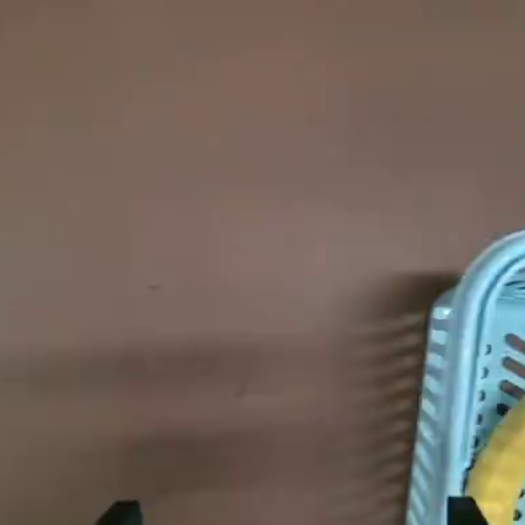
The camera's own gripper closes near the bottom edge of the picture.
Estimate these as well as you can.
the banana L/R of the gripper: right
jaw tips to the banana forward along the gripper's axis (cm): 19.6
